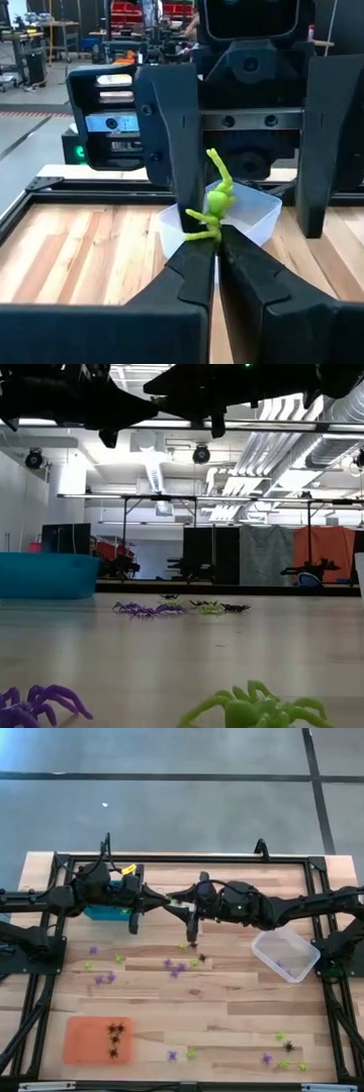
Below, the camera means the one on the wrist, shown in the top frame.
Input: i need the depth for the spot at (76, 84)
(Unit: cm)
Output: Roughly 16.9cm from the viewpoint.
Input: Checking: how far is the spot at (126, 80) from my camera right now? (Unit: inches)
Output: Depth: 6.8in.
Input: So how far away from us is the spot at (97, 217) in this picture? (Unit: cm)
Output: 61.2cm, roughly.
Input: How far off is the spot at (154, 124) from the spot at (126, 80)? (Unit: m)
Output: Just about 0.036m.
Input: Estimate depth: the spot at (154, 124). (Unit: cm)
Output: Maybe 15.4cm.
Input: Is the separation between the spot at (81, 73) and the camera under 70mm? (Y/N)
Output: N
